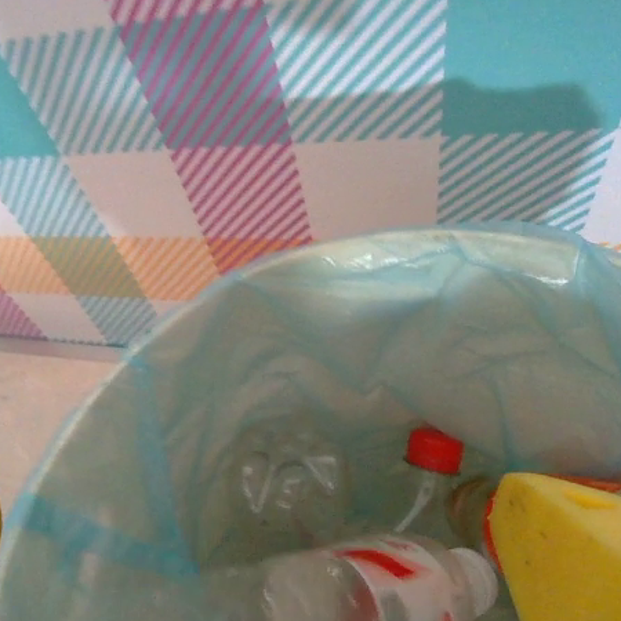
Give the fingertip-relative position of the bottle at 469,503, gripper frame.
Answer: Right by 0.125 meters; down by 0.159 meters; forward by 0.149 meters.
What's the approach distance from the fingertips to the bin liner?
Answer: Approximately 0.126 meters.
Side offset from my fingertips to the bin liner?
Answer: Right by 0.117 meters.
